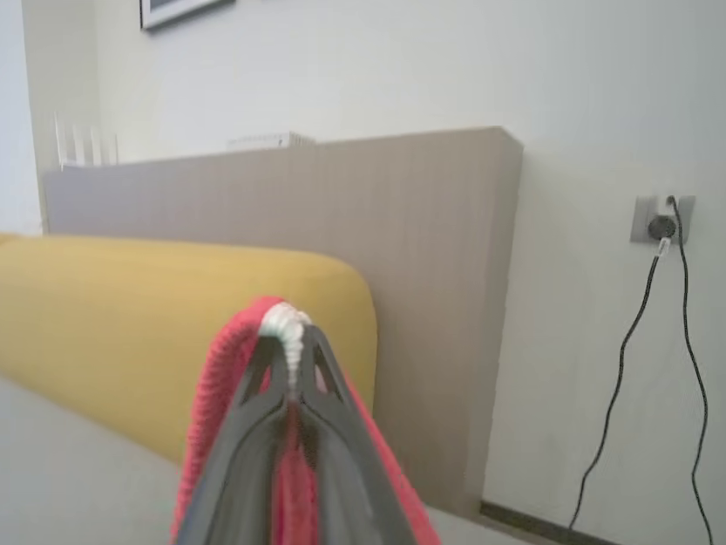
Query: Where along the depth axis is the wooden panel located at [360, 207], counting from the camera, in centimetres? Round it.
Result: 84 cm, roughly.
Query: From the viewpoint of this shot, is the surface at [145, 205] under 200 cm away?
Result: Yes.
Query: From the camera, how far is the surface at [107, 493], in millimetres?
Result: Roughly 525 mm from the viewpoint.
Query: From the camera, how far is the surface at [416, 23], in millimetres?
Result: Approximately 1022 mm.
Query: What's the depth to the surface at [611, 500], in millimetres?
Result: That's 943 mm.
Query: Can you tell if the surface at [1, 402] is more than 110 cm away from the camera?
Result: No.
